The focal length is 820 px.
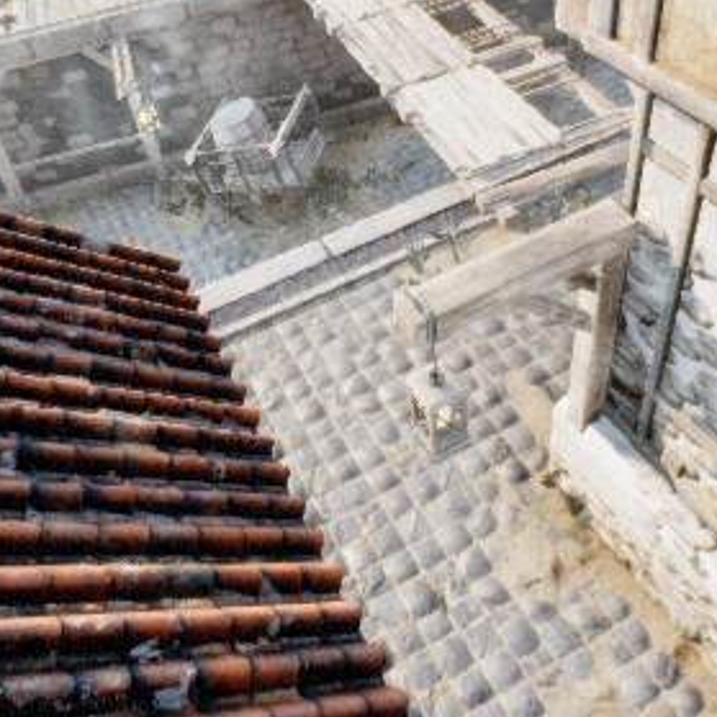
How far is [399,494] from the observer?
7.32 m

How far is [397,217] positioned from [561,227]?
4593 mm

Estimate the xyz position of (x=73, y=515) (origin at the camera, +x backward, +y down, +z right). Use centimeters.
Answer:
(-310, 56, -106)

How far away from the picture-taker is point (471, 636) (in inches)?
259

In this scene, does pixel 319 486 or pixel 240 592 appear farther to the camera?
pixel 319 486

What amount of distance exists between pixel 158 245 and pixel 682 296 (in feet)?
36.9

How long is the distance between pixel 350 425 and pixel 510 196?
337 centimetres

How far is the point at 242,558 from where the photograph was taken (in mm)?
3475

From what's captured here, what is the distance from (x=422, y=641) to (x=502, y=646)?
575 millimetres

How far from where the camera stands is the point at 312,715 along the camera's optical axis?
9.94 feet

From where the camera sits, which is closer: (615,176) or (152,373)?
(152,373)

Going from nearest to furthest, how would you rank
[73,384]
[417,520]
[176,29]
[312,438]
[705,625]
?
1. [73,384]
2. [705,625]
3. [417,520]
4. [312,438]
5. [176,29]

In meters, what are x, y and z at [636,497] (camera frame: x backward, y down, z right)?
(-6.12, 0.91, 1.90)

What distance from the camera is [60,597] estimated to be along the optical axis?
9.17 feet

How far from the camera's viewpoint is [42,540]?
2.89m

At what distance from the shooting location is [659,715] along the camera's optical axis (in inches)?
242

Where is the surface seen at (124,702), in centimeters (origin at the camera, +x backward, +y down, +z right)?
(-267, 102, -72)

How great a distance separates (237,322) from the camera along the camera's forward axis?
8701mm

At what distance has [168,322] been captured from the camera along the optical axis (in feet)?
14.7

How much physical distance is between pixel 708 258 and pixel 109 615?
353cm

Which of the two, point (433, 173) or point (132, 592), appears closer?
point (132, 592)

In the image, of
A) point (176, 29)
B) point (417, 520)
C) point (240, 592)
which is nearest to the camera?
point (240, 592)

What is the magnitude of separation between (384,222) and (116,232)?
24.5 ft
